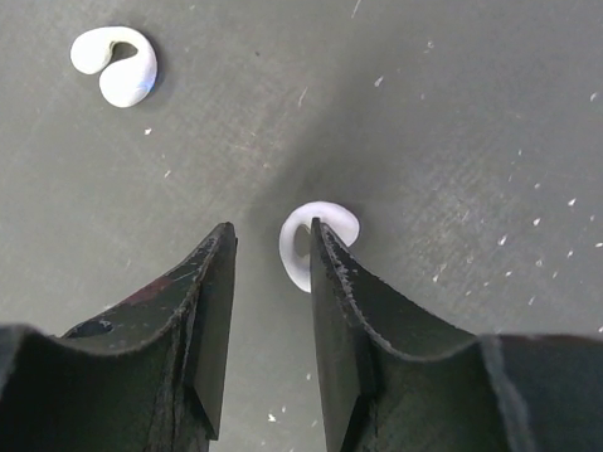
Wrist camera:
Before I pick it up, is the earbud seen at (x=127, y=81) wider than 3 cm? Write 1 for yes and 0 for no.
0
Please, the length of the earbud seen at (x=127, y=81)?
Somewhere around 2.7 cm.
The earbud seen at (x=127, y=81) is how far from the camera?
The depth is 15.4 cm.
